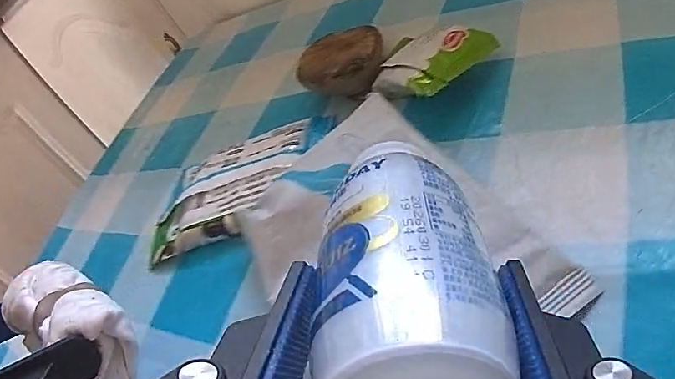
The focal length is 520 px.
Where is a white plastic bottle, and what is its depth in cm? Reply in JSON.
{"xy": [410, 288], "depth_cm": 9.4}
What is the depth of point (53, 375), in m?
0.138
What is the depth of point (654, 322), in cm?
14.1
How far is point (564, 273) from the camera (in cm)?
16.6
